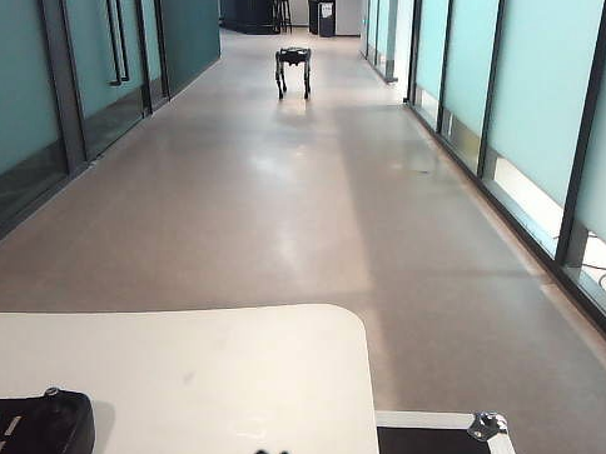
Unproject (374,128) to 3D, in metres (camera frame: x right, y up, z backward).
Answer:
(0.575, 0.789, -4.539)

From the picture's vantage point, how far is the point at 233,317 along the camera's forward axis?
23.57 inches

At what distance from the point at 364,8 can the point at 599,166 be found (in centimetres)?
540.7

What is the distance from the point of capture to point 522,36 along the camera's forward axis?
101.20 inches

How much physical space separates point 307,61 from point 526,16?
3.39 meters

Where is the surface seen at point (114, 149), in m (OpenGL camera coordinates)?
(-1.264, 0.521, -3.900)

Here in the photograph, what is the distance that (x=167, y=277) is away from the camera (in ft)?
7.26

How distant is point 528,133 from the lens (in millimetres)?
2519

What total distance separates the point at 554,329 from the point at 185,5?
490.0cm

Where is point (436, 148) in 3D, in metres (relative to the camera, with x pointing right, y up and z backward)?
(0.942, 0.557, -4.002)

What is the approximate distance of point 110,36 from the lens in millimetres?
3836

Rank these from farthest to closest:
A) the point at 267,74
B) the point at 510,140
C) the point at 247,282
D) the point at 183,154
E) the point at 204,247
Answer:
1. the point at 267,74
2. the point at 183,154
3. the point at 510,140
4. the point at 204,247
5. the point at 247,282

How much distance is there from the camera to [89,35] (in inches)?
138.25

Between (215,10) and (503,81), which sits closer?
(503,81)

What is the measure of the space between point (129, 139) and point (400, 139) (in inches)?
77.10

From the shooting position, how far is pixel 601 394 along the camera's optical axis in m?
1.57

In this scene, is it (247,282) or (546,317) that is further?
(247,282)

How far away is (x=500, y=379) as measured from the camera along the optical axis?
5.329 feet

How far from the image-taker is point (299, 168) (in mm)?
3535

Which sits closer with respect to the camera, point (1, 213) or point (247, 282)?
point (247, 282)

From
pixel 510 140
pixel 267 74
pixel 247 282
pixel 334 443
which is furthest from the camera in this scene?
pixel 267 74

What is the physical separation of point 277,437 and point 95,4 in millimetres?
3720

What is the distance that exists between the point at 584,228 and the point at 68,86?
2704mm
